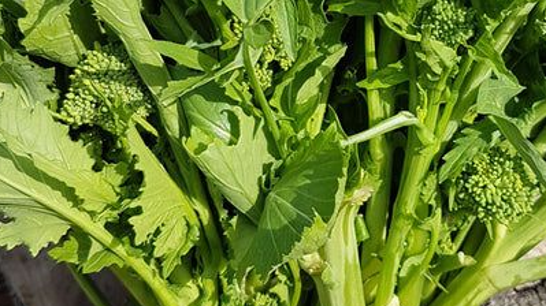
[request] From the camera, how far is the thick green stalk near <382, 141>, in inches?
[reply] 23 inches.
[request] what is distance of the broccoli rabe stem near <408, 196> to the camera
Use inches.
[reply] 22 inches.
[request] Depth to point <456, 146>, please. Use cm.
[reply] 57 centimetres.
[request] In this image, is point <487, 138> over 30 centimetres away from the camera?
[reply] Yes.
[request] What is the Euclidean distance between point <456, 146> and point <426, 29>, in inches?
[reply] 3 inches.
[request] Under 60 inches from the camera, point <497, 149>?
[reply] Yes.
